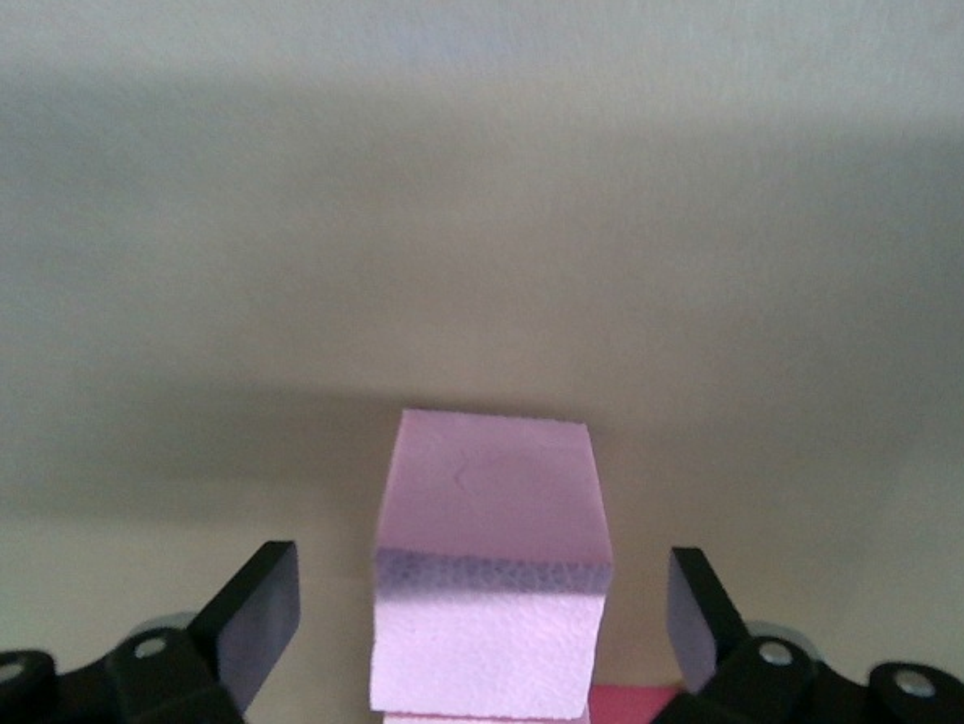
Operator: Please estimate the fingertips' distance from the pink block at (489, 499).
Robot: 0.020 m
